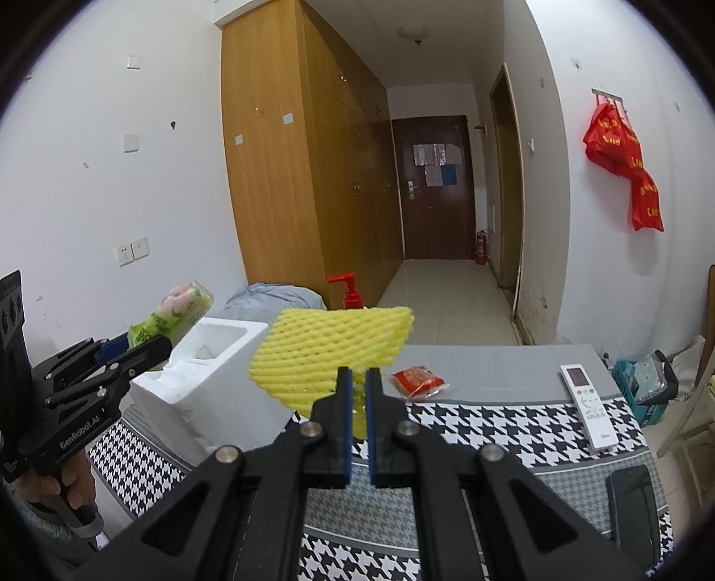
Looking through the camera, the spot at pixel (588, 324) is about 1036 mm away.
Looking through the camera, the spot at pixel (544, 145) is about 1030 mm away.
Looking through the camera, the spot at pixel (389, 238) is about 3097 mm away.
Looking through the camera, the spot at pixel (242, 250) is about 1648 mm away.
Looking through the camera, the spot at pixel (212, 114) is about 1205 mm away.
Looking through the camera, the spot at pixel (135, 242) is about 925 mm away.
